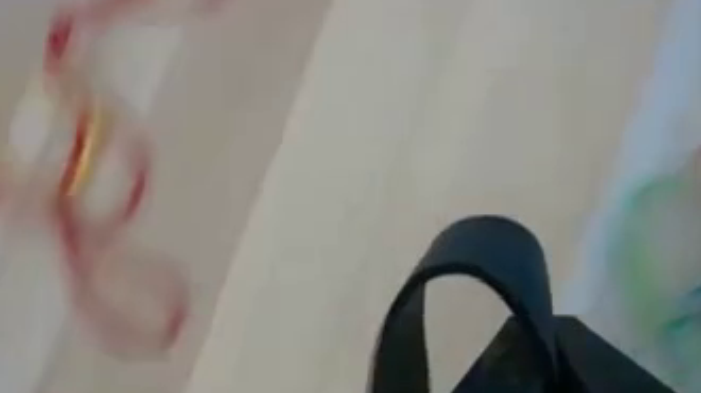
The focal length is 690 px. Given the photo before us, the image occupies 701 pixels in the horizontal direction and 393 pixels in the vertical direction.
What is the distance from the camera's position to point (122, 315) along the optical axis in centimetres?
25.3

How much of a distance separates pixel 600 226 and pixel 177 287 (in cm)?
15.0

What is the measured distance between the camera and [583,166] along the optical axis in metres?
0.235

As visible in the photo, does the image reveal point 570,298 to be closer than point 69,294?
Yes

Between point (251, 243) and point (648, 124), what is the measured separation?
14.7 centimetres

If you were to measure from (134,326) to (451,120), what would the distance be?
13.3 cm

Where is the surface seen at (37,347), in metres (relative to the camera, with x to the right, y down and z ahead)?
(-0.108, 0.053, 0.257)

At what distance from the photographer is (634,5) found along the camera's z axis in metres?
0.240

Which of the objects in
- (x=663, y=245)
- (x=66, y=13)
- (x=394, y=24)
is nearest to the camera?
(x=663, y=245)

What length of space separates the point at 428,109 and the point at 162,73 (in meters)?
0.097

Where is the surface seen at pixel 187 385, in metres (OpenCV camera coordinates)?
(-0.055, 0.066, 0.246)

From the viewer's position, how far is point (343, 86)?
253mm

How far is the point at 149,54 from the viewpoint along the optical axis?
26.6 centimetres

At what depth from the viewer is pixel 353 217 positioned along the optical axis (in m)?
0.245

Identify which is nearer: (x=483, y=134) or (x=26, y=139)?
(x=483, y=134)

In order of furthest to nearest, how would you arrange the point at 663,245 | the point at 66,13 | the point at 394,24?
the point at 66,13, the point at 394,24, the point at 663,245

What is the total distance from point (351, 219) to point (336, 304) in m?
0.030

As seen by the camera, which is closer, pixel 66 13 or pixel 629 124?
pixel 629 124

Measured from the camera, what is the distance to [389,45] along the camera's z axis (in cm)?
25.2

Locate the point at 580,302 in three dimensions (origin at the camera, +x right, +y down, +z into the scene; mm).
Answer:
(80, 37, 228)

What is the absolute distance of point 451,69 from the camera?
247mm

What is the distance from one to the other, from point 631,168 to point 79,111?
0.199 meters

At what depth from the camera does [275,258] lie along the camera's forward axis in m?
0.248
